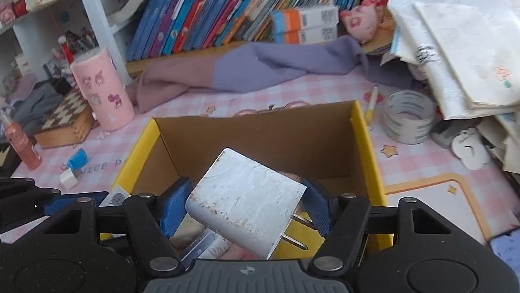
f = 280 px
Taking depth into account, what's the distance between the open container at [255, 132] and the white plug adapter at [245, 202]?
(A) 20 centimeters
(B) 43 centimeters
A
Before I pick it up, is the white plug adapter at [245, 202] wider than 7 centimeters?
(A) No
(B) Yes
A
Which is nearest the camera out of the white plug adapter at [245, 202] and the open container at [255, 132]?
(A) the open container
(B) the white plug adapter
B
